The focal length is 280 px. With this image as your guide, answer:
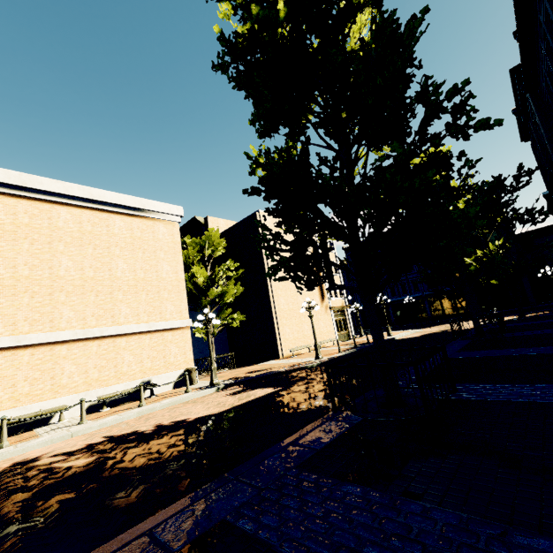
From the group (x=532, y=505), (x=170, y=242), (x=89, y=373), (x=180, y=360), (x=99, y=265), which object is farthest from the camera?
(x=170, y=242)

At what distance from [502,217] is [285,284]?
17.4 meters

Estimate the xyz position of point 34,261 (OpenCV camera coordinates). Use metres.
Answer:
(-10.25, -0.65, 11.95)

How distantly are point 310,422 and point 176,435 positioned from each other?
11.5 ft

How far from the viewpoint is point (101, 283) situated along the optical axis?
13.5 metres

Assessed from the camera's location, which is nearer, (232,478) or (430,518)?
(430,518)

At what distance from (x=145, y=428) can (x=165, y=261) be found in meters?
9.69

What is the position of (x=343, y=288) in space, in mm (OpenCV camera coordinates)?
(1573, 285, 6667)

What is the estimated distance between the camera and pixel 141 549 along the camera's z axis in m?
2.99

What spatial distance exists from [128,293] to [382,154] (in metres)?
13.0

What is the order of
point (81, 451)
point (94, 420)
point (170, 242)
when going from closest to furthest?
point (81, 451) → point (94, 420) → point (170, 242)

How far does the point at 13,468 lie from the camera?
6.75m

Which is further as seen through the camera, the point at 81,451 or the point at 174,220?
the point at 174,220

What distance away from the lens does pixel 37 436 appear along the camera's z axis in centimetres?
911

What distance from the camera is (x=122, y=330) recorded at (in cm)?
1356

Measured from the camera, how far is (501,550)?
226 centimetres

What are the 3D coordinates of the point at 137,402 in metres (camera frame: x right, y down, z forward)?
(-6.14, 5.56, 12.45)

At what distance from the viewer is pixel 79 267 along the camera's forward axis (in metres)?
13.0

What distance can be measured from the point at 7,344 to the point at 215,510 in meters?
11.9

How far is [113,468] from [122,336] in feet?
29.4

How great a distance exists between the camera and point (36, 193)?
12520mm

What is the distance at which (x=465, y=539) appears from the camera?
7.96 feet

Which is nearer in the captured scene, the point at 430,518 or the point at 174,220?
the point at 430,518
